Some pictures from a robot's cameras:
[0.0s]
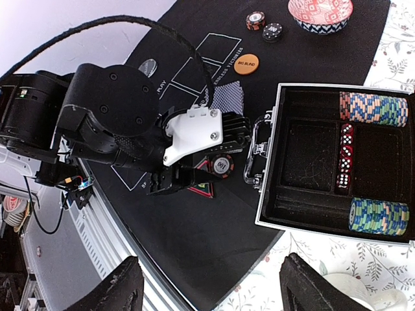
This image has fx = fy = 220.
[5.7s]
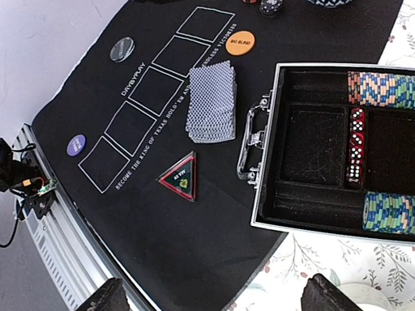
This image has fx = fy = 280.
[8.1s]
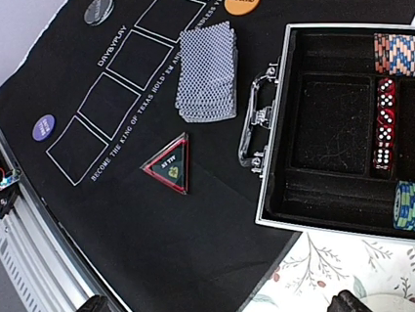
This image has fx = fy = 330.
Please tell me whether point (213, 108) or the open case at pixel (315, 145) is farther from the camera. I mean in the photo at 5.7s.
Point (213, 108) is the more distant one.

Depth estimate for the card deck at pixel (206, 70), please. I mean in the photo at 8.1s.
The depth is 359 mm.

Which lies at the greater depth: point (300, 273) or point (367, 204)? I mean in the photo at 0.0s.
point (367, 204)

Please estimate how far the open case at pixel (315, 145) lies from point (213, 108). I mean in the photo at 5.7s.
They're about 141 mm apart.

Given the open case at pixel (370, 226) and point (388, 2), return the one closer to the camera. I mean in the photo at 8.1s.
The open case at pixel (370, 226), it seems.

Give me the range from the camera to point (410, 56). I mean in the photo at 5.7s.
Approximately 287 mm.

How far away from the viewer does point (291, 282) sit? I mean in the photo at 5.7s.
It's 276 mm away.

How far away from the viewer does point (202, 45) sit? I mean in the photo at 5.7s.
447 mm from the camera.

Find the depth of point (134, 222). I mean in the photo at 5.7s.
The depth is 378 mm.

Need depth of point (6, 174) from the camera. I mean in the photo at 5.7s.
Roughly 431 mm from the viewpoint.

